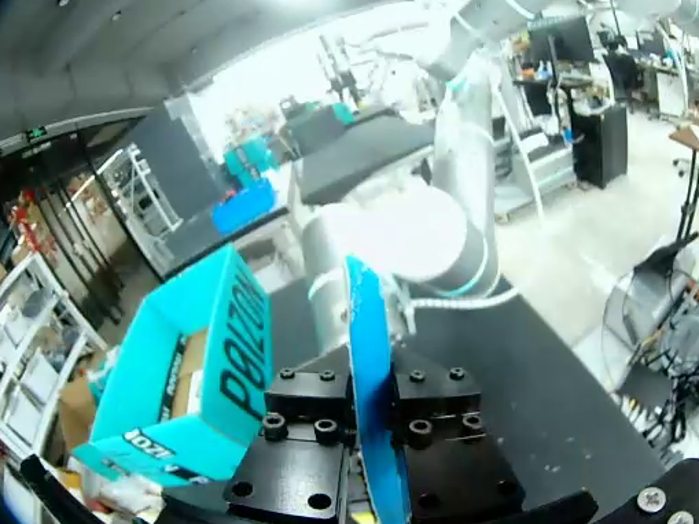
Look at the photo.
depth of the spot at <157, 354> Roughly 512 mm.
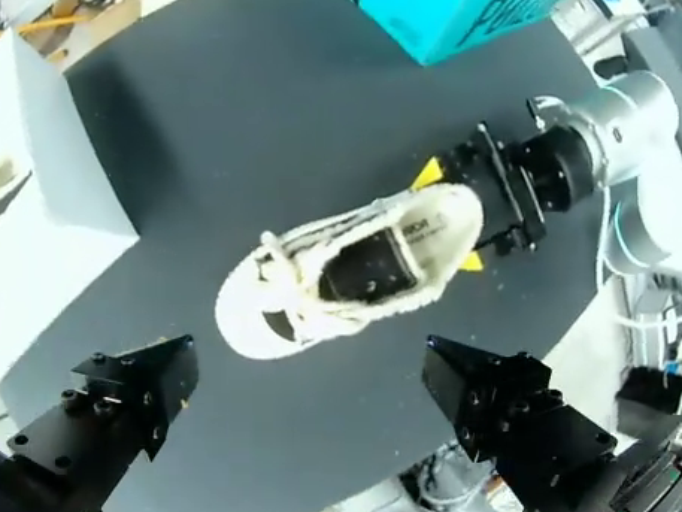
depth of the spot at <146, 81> Roughly 281 mm.
